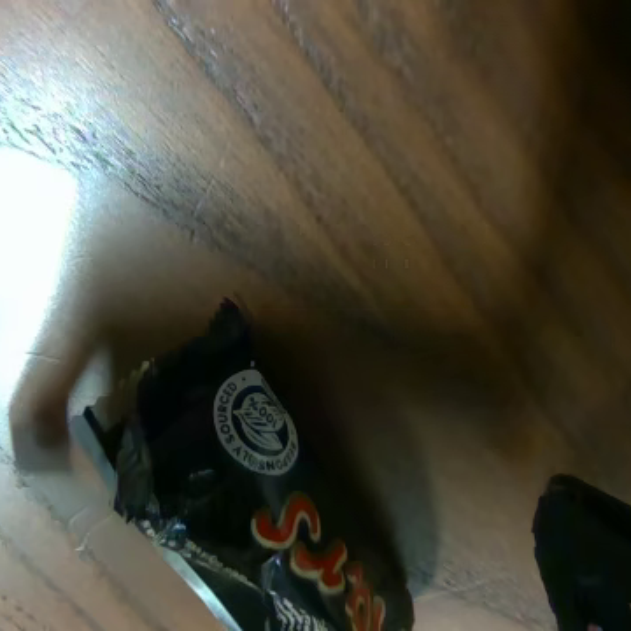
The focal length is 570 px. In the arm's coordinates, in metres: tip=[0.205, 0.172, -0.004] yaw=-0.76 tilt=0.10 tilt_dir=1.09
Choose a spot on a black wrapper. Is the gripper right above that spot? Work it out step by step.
Black wrapper: pixel (193, 440)
Spot straight below the gripper: (254, 521)
Error right in the picture ≈ -0.009 m
Error up in the picture ≈ 0.022 m
Picture right, in the arm's axes = (cos(yaw), sin(yaw)) = (cos(-0.76), sin(-0.76)) = (0.725, -0.689)
Picture up, in the arm's axes = (-sin(yaw), cos(yaw)) = (0.689, 0.725)
Move = error right × picture right + error up × picture up = -0.009 × (0.725, -0.689) + 0.022 × (0.689, 0.725) = (0.009, 0.022) m
Target = tip + move = (0.205, 0.172) + (0.009, 0.022) = (0.214, 0.194) m
Length of the move = √(0.009² + 0.022²) = 0.024 m
Lined up (within 0.02 m)? 0.024 ≥ 0.02, so no
